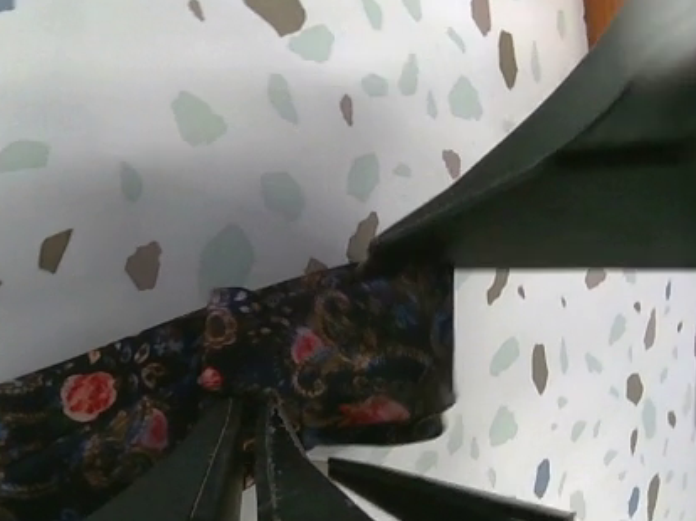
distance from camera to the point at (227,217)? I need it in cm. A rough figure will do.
Approximately 16 centimeters
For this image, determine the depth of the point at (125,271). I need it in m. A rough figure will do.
Approximately 0.14 meters
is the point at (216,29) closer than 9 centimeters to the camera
No
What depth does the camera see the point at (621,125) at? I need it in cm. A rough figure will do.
Approximately 11 centimeters
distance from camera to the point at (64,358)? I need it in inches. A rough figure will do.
Approximately 5 inches
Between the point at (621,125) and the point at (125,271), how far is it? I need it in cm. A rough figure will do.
Approximately 10 centimeters
